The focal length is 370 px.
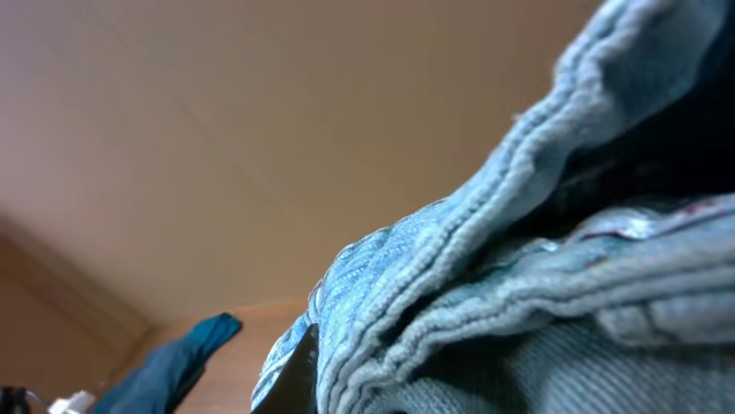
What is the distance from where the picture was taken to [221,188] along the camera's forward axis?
2.022ft

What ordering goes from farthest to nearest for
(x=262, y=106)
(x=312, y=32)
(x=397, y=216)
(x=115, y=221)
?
(x=115, y=221), (x=397, y=216), (x=262, y=106), (x=312, y=32)

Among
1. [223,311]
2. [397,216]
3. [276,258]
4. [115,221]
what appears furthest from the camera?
[223,311]

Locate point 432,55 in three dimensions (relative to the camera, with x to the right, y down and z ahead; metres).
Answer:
(0.071, -0.155, 0.386)

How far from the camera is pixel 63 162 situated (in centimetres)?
69.5

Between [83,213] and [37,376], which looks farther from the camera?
[37,376]

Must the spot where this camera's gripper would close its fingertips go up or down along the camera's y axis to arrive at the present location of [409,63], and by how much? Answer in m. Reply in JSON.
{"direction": "up", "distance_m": 0.186}

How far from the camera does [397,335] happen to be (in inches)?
2.96

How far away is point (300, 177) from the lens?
1.812 ft

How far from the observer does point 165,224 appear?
73.8cm

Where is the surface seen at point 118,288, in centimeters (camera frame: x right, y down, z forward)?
(-67.2, 22.6, 101.2)

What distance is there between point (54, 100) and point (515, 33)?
0.68m

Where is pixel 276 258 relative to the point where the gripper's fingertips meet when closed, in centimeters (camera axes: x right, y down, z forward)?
(-16.6, 6.5, 61.2)

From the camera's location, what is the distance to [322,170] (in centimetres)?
53.1

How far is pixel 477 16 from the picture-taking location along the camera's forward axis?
0.35 meters

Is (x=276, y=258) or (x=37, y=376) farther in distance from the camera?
(x=37, y=376)

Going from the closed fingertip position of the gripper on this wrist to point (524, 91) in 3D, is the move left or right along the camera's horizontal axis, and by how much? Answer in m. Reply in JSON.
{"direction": "right", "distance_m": 0.166}

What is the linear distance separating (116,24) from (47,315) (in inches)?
35.31

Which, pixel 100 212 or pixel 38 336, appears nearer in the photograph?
pixel 100 212

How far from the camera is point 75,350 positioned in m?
1.00

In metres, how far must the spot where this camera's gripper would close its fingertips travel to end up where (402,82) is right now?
0.36

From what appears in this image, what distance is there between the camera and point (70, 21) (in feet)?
1.58

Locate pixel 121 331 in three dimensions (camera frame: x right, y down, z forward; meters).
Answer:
(-0.716, 0.371, 1.088)

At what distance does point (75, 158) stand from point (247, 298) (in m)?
0.43

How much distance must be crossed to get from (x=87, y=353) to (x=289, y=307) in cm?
70.2

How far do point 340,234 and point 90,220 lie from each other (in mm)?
600

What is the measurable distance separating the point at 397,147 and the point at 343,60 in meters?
0.12
